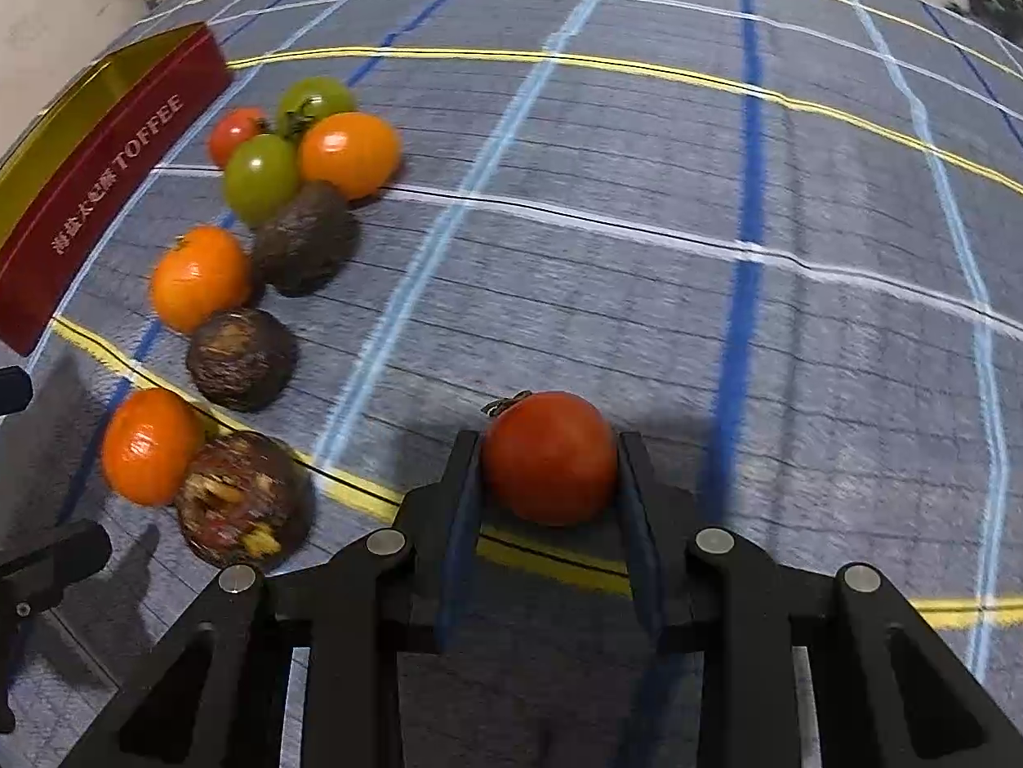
- which direction in depth does the orange tomato at (353, 152) travel to get to the tangerine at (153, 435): farther from the camera or closer to it?
[A] farther [B] closer
- B
- Which horizontal direction in the frame leads the tangerine to the red tomato at (549, 450)?
[A] right [B] left
- A
- Is the red tomato at (549, 450) narrow enough to fit between fingers with a 0.56 inches opening?
[A] No [B] Yes
- A
